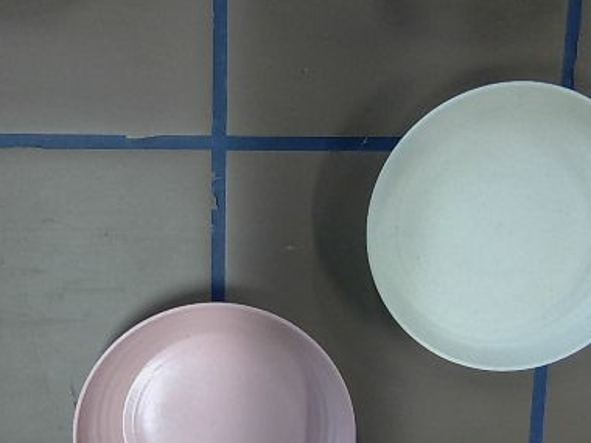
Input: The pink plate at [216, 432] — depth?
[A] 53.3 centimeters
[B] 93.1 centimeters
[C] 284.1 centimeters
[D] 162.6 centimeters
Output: [A] 53.3 centimeters
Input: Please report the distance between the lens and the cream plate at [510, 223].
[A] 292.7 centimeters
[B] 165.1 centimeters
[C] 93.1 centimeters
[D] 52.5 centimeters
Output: [D] 52.5 centimeters
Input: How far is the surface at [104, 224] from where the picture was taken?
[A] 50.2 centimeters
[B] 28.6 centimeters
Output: [A] 50.2 centimeters
